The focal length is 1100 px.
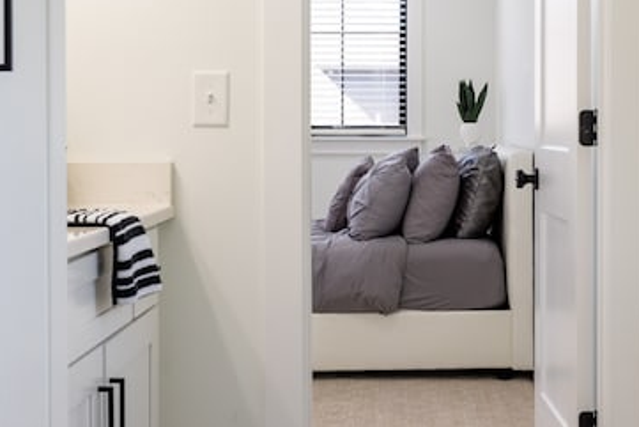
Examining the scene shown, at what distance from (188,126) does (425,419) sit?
1.94m

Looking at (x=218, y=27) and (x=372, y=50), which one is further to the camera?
(x=372, y=50)

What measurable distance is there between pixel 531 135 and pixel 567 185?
2238 millimetres

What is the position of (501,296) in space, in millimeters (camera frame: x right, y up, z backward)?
(767, -350, -4622)

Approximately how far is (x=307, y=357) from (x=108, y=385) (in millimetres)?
612

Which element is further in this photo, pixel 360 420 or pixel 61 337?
pixel 360 420

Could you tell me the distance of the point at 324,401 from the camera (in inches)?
172

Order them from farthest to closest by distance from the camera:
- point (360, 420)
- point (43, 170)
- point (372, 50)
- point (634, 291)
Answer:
1. point (372, 50)
2. point (360, 420)
3. point (634, 291)
4. point (43, 170)

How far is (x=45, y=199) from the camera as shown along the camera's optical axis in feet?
4.96

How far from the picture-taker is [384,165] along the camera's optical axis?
4874 millimetres

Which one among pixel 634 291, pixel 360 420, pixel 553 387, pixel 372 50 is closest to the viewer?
pixel 634 291

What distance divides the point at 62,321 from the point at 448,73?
215 inches

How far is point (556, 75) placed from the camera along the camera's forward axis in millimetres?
2962

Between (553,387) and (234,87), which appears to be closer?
(234,87)

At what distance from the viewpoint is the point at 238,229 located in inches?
101

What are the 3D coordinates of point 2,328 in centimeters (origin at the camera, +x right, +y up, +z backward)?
(-38, -14, -135)

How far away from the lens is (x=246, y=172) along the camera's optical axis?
254 cm

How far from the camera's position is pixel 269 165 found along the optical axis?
8.24ft

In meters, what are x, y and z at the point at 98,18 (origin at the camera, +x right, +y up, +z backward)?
(-0.51, 0.45, -2.56)

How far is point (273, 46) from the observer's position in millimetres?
2495

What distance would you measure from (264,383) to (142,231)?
585 mm

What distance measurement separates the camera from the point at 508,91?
603 centimetres

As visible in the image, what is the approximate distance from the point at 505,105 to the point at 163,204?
3.98m
